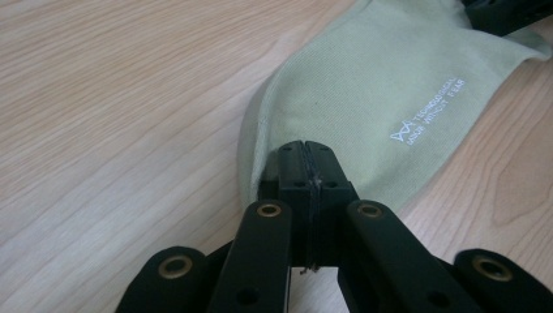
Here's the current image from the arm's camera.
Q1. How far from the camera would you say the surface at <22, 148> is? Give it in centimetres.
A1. About 10.5 centimetres.

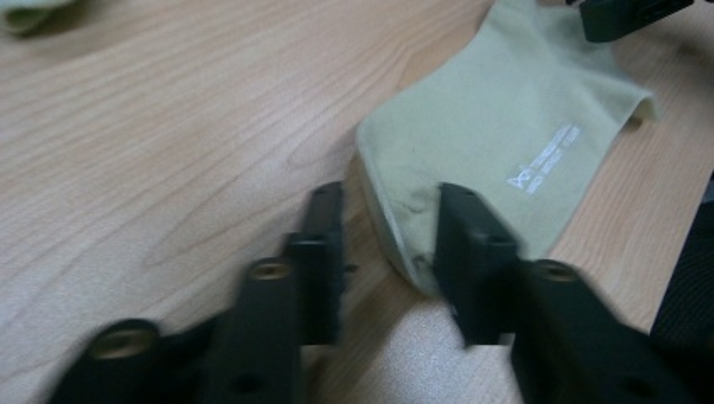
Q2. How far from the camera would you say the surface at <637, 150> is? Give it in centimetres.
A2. About 17.1 centimetres.

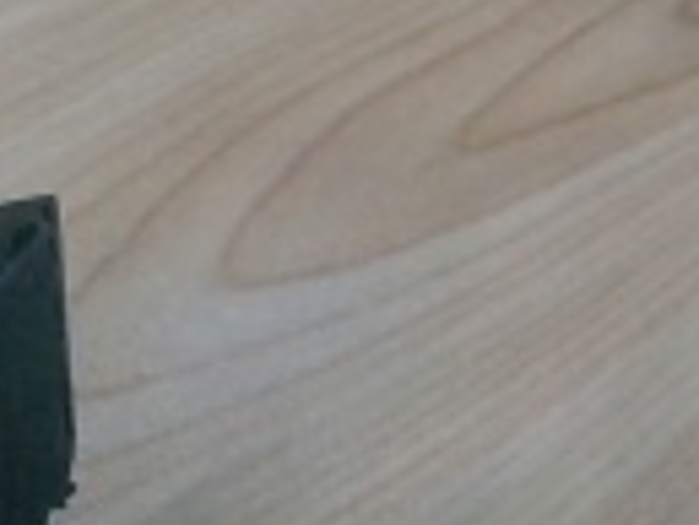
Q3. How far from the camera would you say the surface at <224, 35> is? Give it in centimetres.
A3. About 15.8 centimetres.

